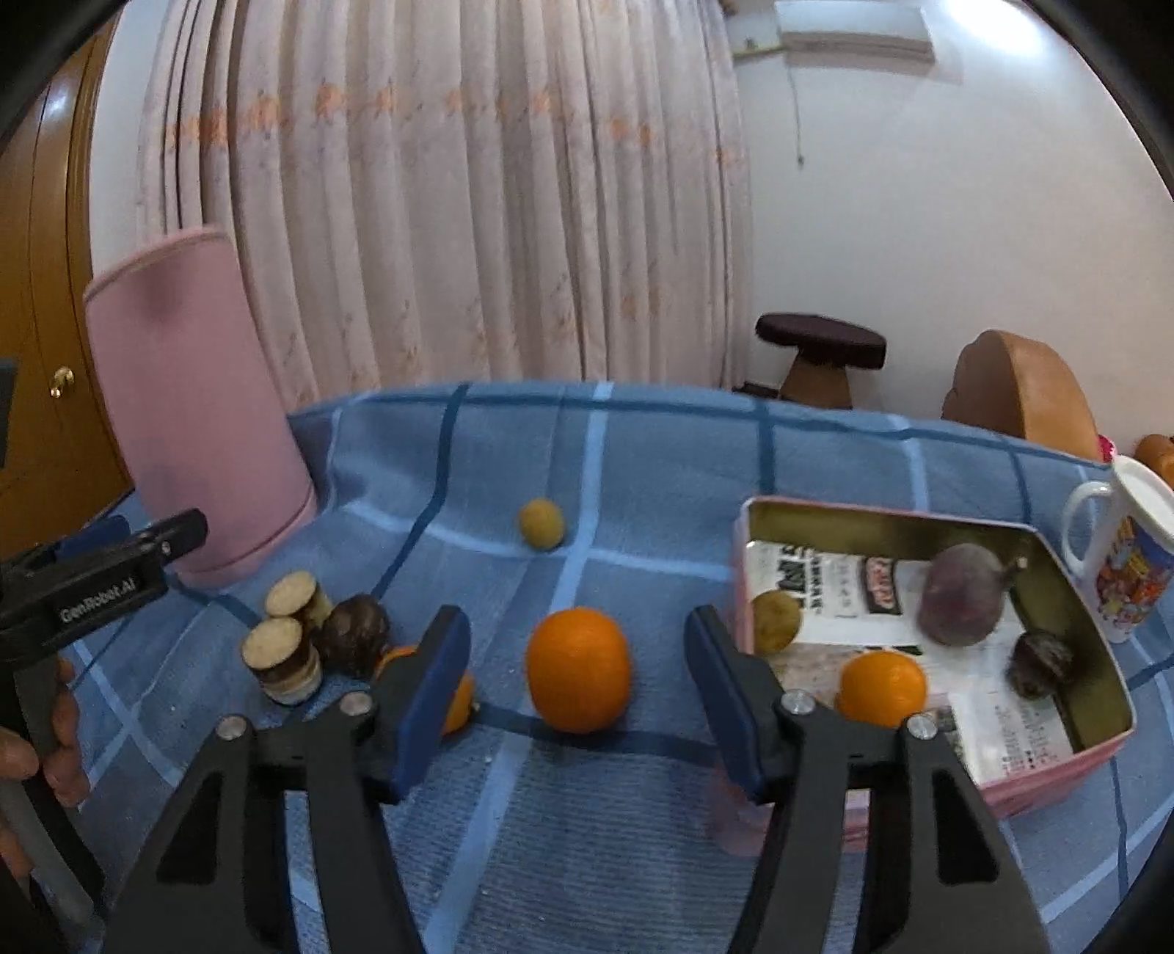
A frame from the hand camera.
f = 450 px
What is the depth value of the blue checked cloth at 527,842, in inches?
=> Its depth is about 4.7 inches.
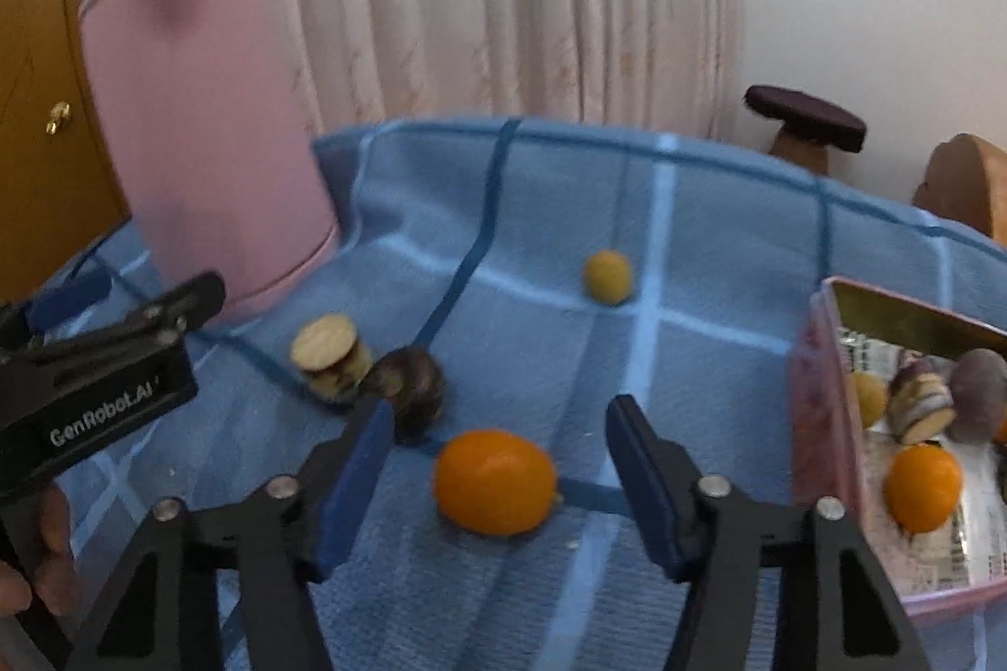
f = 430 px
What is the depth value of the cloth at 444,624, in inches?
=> Its depth is about 4.2 inches.
